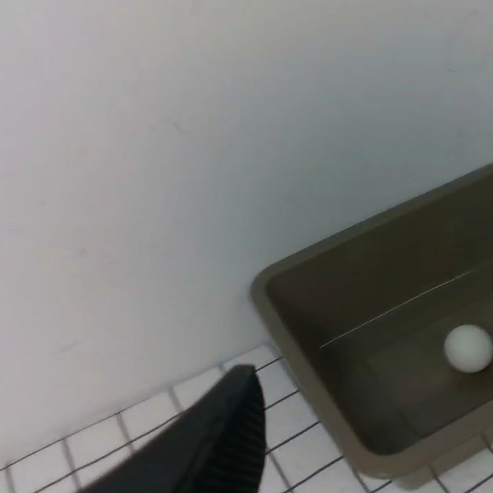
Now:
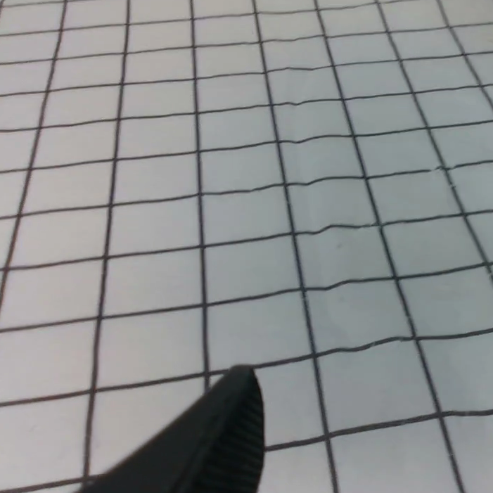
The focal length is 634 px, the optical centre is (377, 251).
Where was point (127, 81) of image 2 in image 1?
out of view
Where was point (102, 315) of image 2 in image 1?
out of view
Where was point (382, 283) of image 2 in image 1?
out of view
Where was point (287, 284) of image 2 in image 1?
out of view
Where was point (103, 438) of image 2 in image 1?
out of view
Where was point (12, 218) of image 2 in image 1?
out of view
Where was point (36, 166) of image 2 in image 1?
out of view
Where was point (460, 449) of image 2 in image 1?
out of view
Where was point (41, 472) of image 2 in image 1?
out of view
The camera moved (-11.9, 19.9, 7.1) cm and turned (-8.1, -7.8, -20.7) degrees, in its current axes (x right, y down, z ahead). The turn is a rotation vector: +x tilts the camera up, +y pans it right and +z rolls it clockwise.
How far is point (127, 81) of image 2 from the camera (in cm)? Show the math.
In image 1: out of view, so can't triangulate
Depth by eye ≈ 40.9 cm
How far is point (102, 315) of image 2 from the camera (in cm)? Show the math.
In image 1: out of view, so can't triangulate
Depth by eye ≈ 28.6 cm
